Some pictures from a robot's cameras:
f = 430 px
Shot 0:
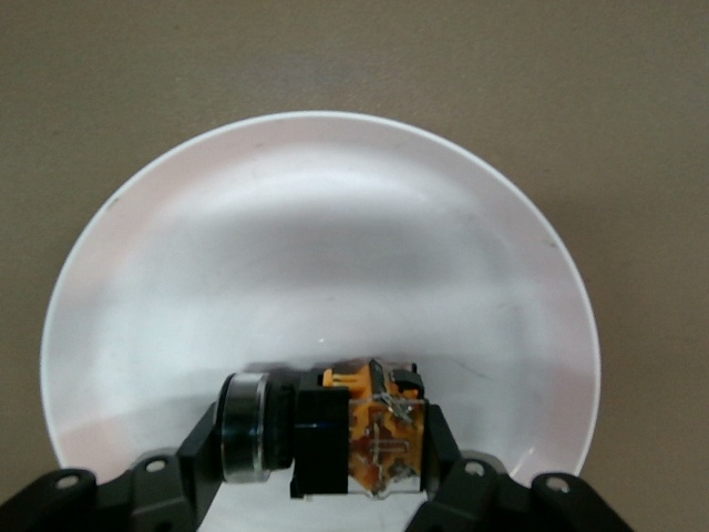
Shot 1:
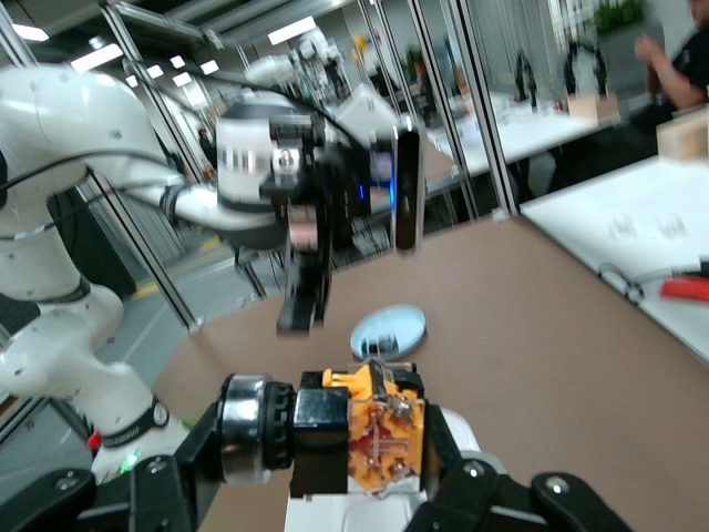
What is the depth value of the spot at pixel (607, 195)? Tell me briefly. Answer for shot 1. 124.9 cm.
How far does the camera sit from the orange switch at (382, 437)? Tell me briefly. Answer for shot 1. Looks like 13.3 cm.
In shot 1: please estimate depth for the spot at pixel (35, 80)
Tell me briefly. Maybe 49.0 cm.
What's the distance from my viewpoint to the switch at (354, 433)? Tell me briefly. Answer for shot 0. Around 13.0 cm.
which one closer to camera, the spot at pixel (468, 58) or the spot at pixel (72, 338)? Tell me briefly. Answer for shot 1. Going with the spot at pixel (72, 338).
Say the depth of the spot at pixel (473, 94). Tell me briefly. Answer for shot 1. 133.8 cm.
